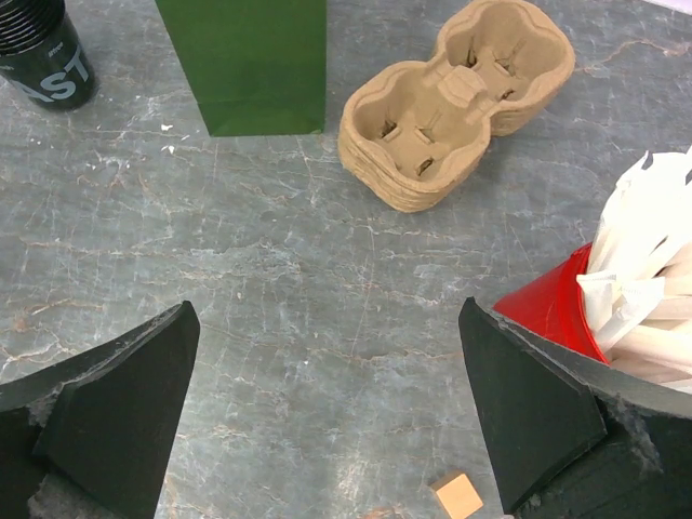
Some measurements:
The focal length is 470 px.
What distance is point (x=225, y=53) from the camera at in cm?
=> 34.0 centimeters
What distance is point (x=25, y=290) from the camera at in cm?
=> 38.4 centimeters
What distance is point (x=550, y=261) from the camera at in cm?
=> 42.2 centimeters
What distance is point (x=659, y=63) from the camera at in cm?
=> 50.4 centimeters
